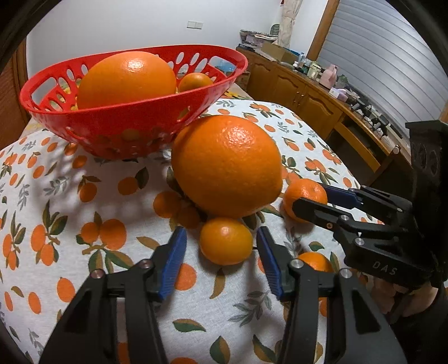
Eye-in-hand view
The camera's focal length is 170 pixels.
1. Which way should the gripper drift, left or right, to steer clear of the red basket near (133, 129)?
right
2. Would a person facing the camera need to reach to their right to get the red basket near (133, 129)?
yes
